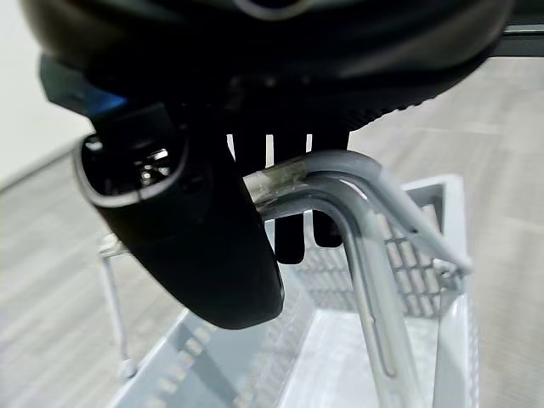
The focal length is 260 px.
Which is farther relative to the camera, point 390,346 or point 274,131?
point 390,346

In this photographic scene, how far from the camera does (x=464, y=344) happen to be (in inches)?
6.51

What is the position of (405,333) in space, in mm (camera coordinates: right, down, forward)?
(47, 43, 90)

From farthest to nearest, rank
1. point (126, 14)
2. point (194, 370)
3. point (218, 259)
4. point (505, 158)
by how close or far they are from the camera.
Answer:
1. point (505, 158)
2. point (194, 370)
3. point (218, 259)
4. point (126, 14)

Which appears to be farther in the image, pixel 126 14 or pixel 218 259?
pixel 218 259

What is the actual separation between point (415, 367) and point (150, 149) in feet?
0.370

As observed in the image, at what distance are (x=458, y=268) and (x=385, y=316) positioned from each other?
129 mm

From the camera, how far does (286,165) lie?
0.087 meters

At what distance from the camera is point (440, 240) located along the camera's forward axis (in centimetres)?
15.0

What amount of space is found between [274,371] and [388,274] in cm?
32.0

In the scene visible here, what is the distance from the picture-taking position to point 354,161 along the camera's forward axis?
0.087m

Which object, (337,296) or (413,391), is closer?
(413,391)

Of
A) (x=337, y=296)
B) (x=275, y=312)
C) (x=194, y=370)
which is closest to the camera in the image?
(x=275, y=312)

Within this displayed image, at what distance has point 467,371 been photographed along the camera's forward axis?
0.155 m

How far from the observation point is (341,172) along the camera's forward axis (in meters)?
0.086

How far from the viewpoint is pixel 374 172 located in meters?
0.091

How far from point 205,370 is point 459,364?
241 millimetres

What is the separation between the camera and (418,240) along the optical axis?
5.23 inches

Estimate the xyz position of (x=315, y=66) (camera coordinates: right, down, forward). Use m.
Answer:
(0.008, -0.026, 0.046)

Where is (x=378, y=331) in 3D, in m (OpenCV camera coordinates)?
(0.038, 0.041, 0.089)

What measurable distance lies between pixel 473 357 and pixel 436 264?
6.2 centimetres

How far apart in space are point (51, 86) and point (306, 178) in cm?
6.8

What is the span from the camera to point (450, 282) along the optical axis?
0.186 m
